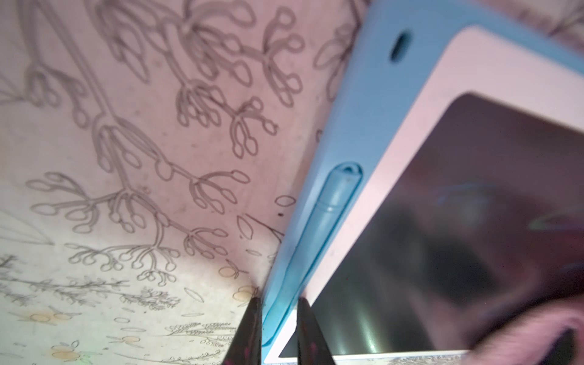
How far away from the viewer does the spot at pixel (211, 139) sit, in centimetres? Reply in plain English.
The spot at pixel (211, 139) lies at roughly 5.0 cm from the camera.
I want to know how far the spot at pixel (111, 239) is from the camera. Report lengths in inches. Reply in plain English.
Seen from the camera, the spot at pixel (111, 239) lies at a depth of 2.6 in.
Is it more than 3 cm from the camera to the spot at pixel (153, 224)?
Yes.
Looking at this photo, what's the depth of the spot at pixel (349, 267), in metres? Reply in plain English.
The spot at pixel (349, 267) has a depth from the camera of 0.084 m.
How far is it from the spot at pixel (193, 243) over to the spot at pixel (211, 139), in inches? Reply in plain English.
Straight-line distance, the spot at pixel (193, 243) to the spot at pixel (211, 139): 1.5 in.
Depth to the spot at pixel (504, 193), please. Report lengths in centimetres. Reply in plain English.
Seen from the camera, the spot at pixel (504, 193) lies at a depth of 6.8 cm.
